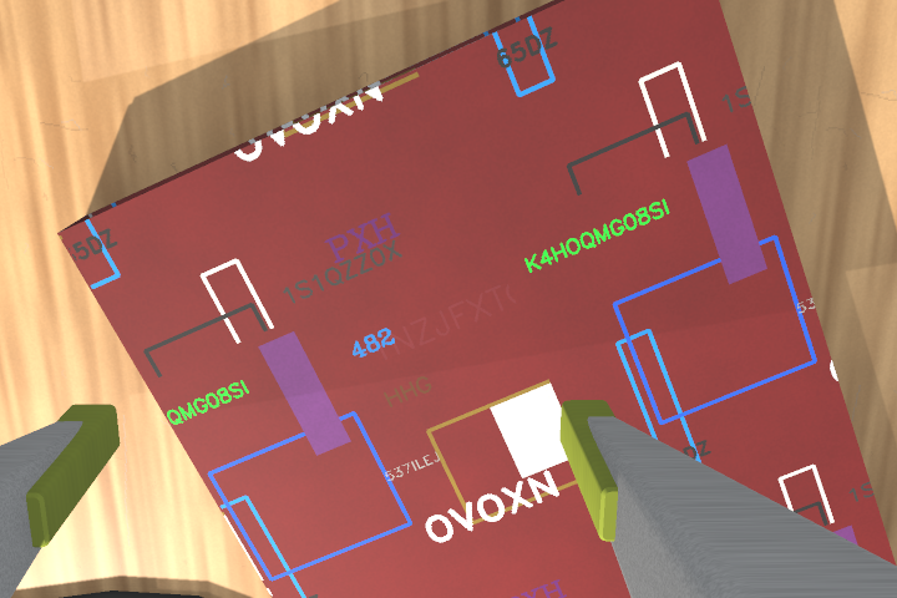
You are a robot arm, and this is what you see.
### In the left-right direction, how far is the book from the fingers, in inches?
Right 1.2 inches

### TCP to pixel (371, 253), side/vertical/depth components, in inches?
Right 0.2 inches, up 0.7 inches, forward 2.4 inches

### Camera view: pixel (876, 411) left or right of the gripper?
Right

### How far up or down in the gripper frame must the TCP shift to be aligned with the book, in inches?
Up 0.2 inches

